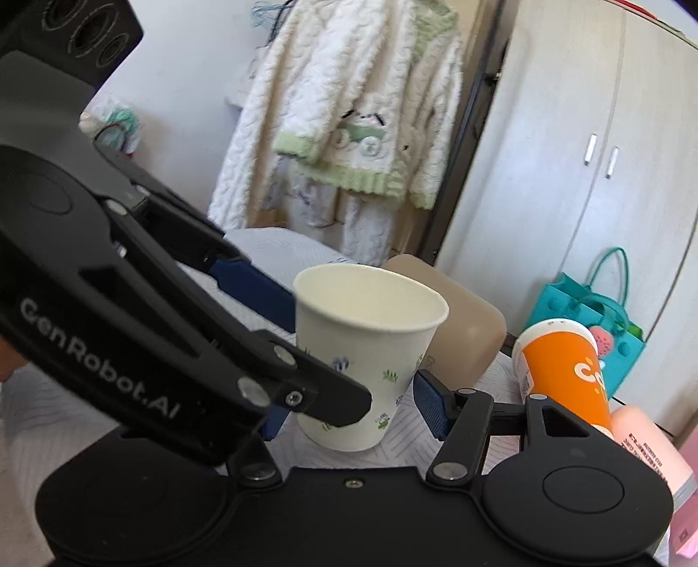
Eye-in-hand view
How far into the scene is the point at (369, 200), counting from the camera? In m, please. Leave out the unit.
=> 1.019
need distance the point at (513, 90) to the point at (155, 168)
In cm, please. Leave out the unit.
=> 132.9
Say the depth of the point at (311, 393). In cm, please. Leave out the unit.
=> 8.7
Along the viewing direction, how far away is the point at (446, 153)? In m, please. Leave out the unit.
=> 0.852
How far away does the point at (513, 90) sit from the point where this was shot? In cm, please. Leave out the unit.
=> 70.8
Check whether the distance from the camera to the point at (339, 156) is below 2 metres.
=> Yes
